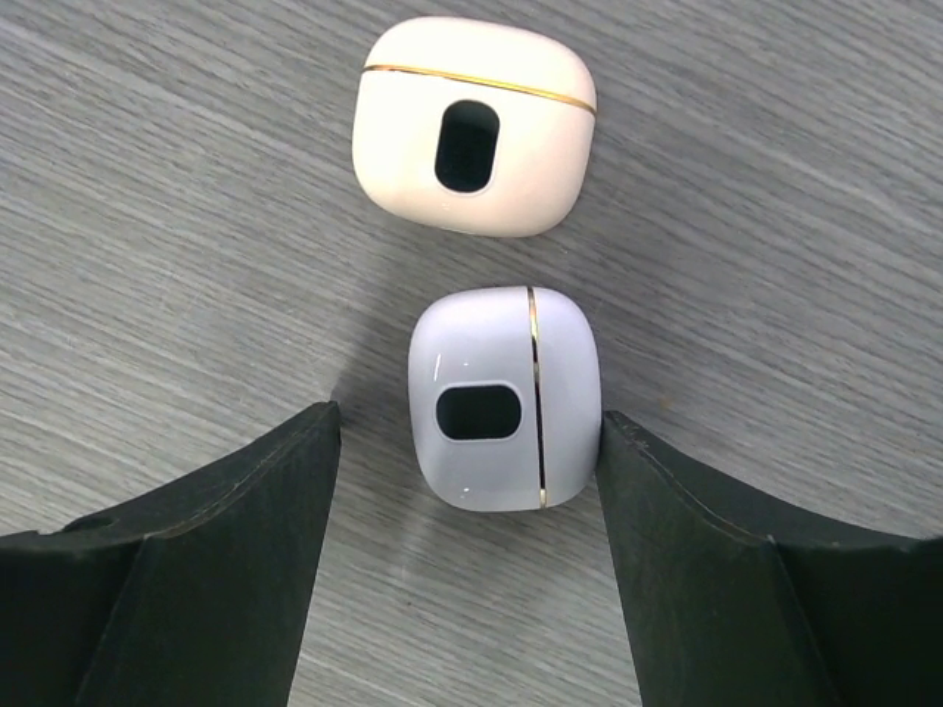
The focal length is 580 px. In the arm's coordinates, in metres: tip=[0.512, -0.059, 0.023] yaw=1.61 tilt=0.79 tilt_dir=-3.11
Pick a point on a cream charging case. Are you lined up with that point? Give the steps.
Cream charging case: pixel (476, 117)
Where the gripper would land if lowered vertically: (462, 422)
Offset right in the image ≈ 0.003 m
Offset up in the image ≈ 0.070 m
Image right, in the arm's axes = (cos(yaw), sin(yaw)) = (cos(1.61), sin(1.61)) = (-0.039, 0.999)
Image up, in the arm's axes = (-sin(yaw), cos(yaw)) = (-0.999, -0.039)
Move = offset right × image right + offset up × image up = 0.003 × (-0.039, 0.999) + 0.070 × (-0.999, -0.039) = (-0.070, 0.000) m
Goal = tip + move = (0.512, -0.059) + (-0.070, 0.000) = (0.442, -0.059) m
Length of the move = √((-0.070)² + 0.000²) = 0.070 m
Lined up (within 0.02 m)? 0.070 ≥ 0.02, so no
